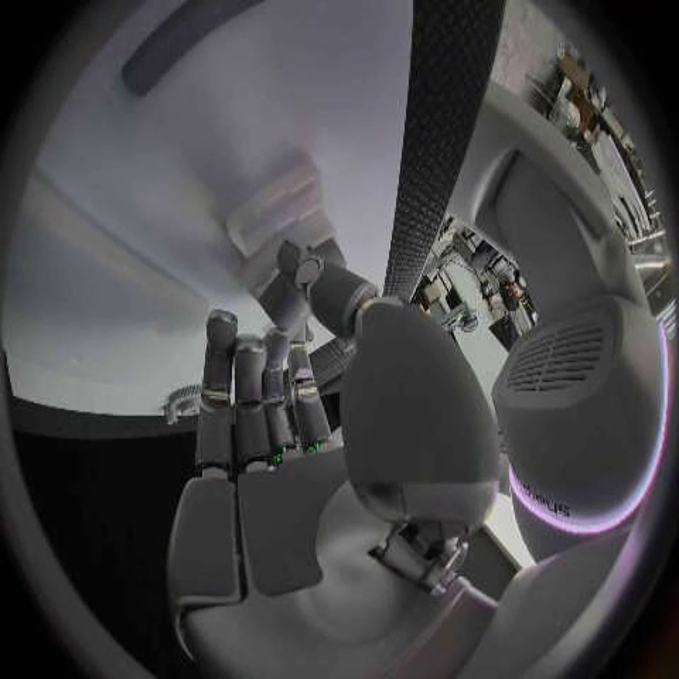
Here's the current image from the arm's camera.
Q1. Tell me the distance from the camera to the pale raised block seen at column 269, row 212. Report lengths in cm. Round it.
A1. 9 cm

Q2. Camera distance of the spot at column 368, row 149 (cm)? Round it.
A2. 9 cm

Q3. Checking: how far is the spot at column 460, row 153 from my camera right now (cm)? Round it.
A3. 12 cm

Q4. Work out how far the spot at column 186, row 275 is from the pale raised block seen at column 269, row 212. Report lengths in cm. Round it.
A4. 6 cm

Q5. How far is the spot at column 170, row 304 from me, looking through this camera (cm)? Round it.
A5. 10 cm

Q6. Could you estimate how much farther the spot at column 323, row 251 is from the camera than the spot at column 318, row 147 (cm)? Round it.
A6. 3 cm

